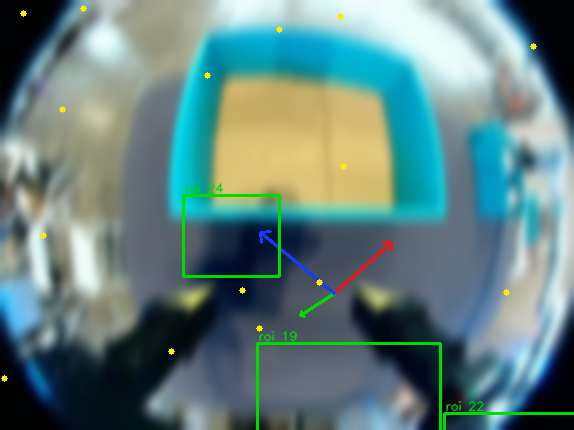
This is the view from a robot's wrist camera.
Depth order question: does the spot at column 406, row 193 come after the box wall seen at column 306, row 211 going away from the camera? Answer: Yes.
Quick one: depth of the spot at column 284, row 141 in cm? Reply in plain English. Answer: Roughly 32.6 cm.
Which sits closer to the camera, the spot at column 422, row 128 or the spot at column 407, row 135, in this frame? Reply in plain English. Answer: Should be the spot at column 422, row 128.
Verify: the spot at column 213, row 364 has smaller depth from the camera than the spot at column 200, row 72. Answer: No.
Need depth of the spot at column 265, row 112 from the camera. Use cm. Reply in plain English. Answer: The spot at column 265, row 112 sits about 31.9 cm away.
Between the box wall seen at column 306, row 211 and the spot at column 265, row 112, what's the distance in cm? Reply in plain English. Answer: 23.9 cm or so.
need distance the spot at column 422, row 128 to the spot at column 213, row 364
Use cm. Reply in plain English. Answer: Just about 65.9 cm.
